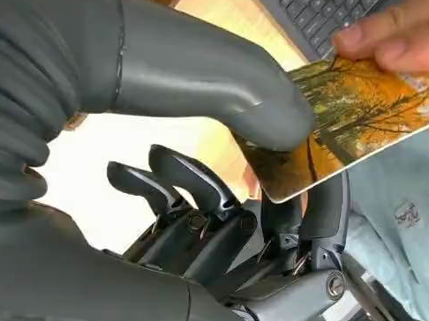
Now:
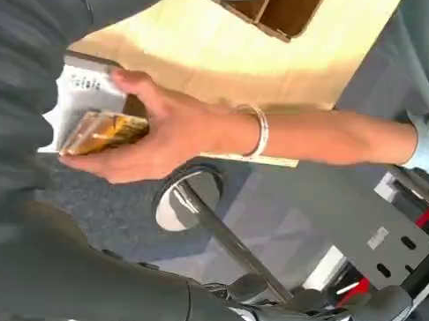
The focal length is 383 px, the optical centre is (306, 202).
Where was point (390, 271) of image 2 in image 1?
out of view
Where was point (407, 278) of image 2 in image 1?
out of view
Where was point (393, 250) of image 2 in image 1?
out of view
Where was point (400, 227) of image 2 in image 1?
out of view
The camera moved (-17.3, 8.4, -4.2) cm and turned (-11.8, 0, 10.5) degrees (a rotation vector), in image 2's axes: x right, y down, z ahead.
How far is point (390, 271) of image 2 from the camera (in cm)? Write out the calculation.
In image 1: out of view, so can't triangulate
Estimated depth ≈ 104.8 cm
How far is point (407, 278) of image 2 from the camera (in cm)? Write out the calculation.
In image 1: out of view, so can't triangulate
Estimated depth ≈ 102.2 cm
